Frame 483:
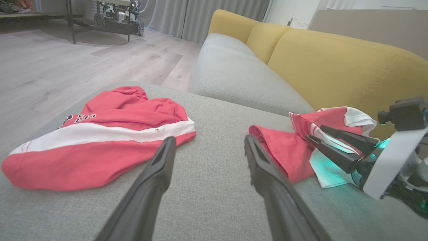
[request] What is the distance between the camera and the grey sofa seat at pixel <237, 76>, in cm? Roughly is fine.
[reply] 81
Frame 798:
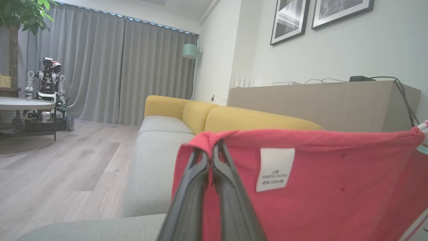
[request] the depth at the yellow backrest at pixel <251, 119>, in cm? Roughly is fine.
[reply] 105
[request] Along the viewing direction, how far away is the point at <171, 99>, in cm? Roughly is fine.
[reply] 294
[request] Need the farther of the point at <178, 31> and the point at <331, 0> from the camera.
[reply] point at <178, 31>
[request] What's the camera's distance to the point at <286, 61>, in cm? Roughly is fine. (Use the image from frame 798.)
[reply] 162
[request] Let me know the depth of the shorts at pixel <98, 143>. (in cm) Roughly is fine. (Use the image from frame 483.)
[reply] 21
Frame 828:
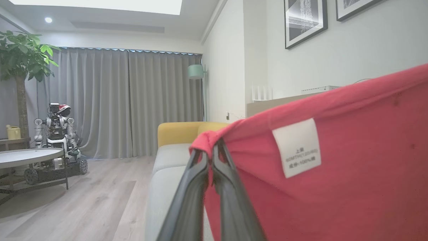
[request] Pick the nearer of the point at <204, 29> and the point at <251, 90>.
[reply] point at <251, 90>
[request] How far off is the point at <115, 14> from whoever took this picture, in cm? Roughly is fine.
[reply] 265
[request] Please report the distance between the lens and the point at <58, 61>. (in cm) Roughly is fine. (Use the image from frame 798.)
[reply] 303
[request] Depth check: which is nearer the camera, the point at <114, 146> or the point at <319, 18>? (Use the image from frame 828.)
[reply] point at <319, 18>
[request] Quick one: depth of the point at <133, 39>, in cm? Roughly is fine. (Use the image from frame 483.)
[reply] 241
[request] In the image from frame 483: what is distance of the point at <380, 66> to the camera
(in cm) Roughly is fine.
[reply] 63
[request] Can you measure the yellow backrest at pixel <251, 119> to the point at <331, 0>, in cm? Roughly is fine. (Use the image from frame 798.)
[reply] 104
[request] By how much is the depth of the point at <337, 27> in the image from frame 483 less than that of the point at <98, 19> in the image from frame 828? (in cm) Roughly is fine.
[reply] 143
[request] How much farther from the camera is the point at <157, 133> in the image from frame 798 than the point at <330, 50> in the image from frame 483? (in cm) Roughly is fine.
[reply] 61
